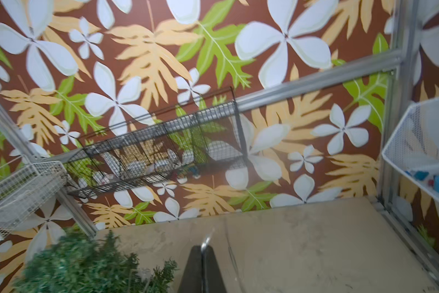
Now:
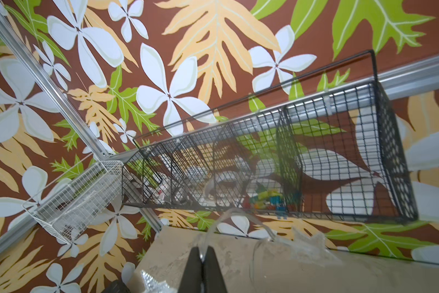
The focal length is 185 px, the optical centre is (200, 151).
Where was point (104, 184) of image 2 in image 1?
[38, 184]
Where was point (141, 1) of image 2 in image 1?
[101, 34]
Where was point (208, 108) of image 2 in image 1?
[147, 113]
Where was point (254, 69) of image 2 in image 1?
[178, 90]
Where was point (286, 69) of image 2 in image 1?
[196, 92]
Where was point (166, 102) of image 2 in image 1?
[113, 107]
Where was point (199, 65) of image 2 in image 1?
[142, 83]
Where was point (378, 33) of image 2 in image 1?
[234, 79]
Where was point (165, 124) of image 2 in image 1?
[110, 125]
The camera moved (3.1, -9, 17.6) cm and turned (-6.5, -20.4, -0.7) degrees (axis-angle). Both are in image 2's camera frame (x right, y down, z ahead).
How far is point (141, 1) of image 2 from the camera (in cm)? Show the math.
In image 1: (101, 34)
Lens distortion: small, but non-square pixels can throw off triangulation
Estimated depth ~ 34.6 cm
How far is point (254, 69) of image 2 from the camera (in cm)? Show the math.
In image 1: (178, 90)
Lens distortion: small, but non-square pixels can throw off triangulation
Estimated depth ~ 32.8 cm
